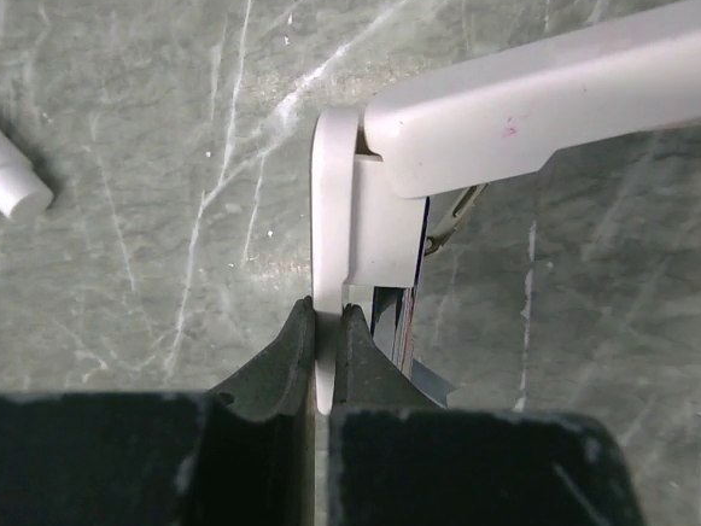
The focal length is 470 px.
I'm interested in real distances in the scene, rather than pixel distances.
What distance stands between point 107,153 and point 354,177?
19.4 centimetres

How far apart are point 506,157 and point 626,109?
2.6cm

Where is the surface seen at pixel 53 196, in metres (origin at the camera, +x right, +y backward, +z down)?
(-0.170, -0.269, -0.038)

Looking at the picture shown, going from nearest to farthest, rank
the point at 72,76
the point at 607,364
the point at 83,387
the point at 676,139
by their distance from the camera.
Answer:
the point at 676,139
the point at 607,364
the point at 72,76
the point at 83,387

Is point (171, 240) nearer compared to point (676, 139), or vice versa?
point (676, 139)

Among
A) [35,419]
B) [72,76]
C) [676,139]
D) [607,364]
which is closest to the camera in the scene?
[35,419]

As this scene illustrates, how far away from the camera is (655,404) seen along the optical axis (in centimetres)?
21.0

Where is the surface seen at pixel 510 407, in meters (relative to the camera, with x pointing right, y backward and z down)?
(0.011, -0.034, 0.010)

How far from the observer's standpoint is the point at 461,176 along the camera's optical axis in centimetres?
11.0

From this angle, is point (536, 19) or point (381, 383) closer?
point (381, 383)

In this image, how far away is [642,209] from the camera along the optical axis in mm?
192

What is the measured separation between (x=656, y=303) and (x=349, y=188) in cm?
16.0

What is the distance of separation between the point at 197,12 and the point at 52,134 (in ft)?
0.36

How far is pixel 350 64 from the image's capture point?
0.682 ft

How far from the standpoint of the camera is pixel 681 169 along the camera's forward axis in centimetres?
18.4

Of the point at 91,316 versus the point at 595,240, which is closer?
the point at 595,240

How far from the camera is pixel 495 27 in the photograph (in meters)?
0.19

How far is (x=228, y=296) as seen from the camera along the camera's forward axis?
255mm

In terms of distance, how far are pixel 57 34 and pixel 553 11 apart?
24.1 centimetres

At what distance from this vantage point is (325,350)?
10.2 centimetres

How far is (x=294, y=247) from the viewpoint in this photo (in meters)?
0.24

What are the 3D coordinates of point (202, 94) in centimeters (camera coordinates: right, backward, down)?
(-7.3, -23.0, -8.2)

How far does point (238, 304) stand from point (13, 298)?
159 mm
